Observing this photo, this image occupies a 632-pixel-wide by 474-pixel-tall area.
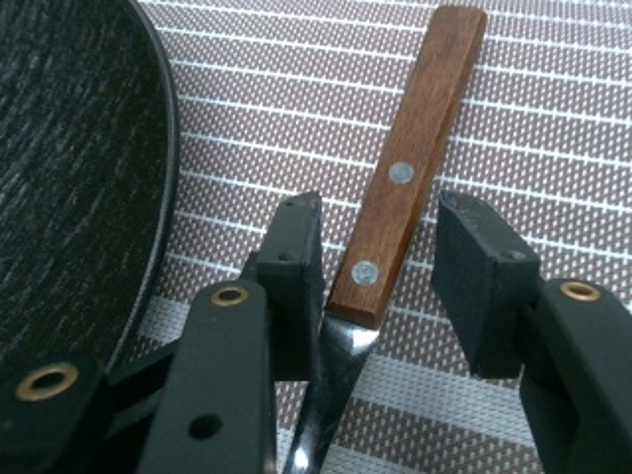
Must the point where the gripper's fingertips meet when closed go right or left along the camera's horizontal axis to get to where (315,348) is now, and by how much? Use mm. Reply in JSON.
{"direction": "left", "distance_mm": 18}

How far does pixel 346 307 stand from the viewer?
0.280 feet

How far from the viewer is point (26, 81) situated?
0.465 ft

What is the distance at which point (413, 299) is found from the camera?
0.106 meters

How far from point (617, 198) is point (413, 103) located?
57mm

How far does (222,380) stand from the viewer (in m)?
0.051

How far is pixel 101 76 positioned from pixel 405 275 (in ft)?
0.340

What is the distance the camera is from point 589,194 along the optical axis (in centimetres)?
10.5

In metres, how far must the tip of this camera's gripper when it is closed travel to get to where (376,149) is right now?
0.035

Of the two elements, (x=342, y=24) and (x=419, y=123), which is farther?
(x=342, y=24)

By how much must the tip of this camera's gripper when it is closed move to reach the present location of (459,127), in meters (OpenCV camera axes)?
(0.023, -0.040, 0.007)

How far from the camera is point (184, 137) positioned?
13.7cm

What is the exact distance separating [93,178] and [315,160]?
6.0cm

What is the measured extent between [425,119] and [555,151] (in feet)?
0.131

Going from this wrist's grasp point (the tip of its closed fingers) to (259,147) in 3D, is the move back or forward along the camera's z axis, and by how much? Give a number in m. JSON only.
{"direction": "forward", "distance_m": 0.019}

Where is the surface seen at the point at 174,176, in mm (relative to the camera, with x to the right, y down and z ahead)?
(-33, -14, 103)

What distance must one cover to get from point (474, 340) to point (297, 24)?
0.120 m

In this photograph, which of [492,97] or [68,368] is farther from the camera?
[492,97]

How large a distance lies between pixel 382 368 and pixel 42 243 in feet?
0.319

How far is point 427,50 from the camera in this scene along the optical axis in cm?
10.8

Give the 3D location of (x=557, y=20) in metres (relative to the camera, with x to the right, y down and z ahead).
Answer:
(0.075, -0.067, 0.127)

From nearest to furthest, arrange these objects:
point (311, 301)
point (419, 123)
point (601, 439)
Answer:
point (601, 439) < point (311, 301) < point (419, 123)

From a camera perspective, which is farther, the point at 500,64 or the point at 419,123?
the point at 500,64

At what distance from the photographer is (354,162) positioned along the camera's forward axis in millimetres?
122

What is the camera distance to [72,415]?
0.048 m

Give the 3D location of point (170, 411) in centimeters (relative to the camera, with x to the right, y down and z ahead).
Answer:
(-1.5, 1.9, 4.7)

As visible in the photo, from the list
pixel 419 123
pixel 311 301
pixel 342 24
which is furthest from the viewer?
pixel 342 24
